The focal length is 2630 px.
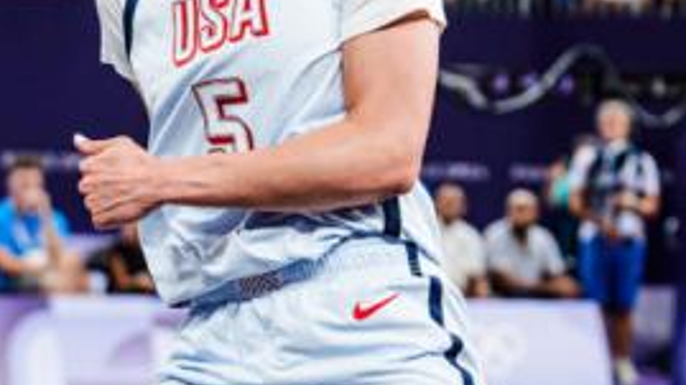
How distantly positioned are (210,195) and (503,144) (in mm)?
17990

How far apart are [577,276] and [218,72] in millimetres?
16118

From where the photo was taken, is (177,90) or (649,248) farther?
(649,248)

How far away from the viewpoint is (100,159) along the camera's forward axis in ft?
14.6

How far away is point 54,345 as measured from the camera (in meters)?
18.2

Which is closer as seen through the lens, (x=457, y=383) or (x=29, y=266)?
(x=457, y=383)

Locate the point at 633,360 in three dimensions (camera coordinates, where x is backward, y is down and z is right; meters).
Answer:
(-21.36, 1.35, 2.34)

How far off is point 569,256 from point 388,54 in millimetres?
16264

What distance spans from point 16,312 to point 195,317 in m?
13.4

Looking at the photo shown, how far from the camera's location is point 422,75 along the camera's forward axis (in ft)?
15.0

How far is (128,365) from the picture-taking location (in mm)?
18226

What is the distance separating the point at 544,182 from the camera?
22.3 metres

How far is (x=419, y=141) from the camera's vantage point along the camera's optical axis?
453cm

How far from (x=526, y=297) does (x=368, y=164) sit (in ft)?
52.4

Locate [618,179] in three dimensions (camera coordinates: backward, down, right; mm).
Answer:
(-19823, -97, 2064)

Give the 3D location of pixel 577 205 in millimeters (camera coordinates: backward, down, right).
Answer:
(-19958, 95, 1770)

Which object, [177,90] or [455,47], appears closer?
[177,90]

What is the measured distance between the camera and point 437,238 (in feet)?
15.7

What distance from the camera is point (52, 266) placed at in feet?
61.8

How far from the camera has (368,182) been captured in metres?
4.47

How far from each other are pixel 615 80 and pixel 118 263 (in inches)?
203

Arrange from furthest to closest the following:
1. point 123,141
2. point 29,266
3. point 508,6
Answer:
point 508,6 > point 29,266 > point 123,141

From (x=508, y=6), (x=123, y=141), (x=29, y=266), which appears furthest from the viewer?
(x=508, y=6)
